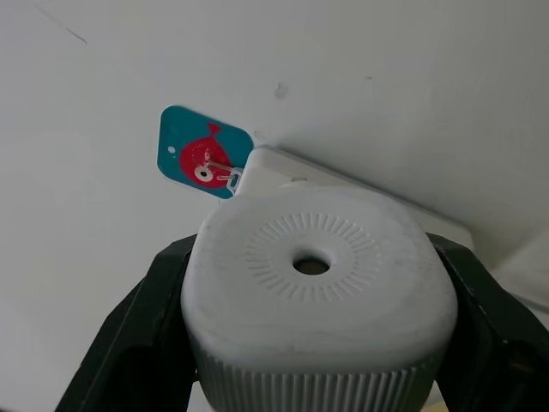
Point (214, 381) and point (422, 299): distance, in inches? 1.6 inches.
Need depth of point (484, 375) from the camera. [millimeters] 58 millimeters.
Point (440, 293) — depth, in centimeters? 6.4 centimeters.
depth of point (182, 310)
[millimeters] 63 millimeters.
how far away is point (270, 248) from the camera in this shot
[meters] 0.074 meters.
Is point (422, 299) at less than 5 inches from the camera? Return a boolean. True
